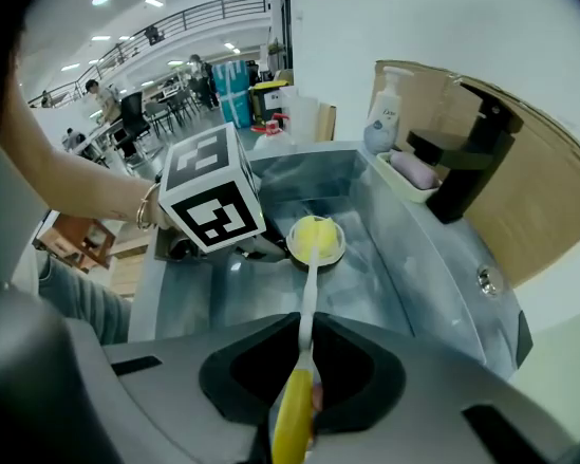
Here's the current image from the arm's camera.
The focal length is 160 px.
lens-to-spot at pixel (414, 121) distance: 10.1 inches.
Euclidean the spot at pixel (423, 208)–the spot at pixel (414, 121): 9.7 inches.
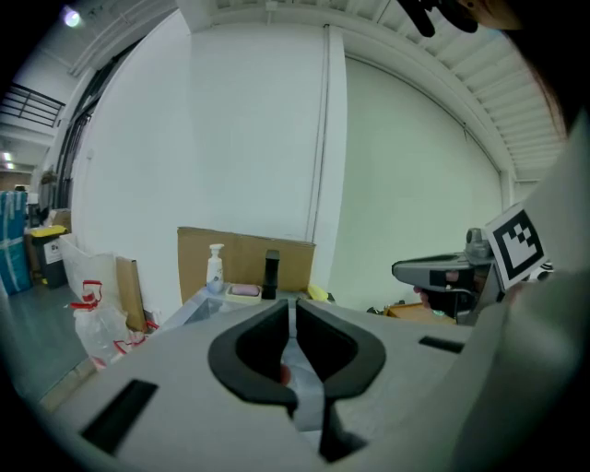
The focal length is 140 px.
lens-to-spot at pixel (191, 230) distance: 20.4 inches.
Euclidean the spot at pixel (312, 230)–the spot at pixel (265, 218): 7.7 inches.
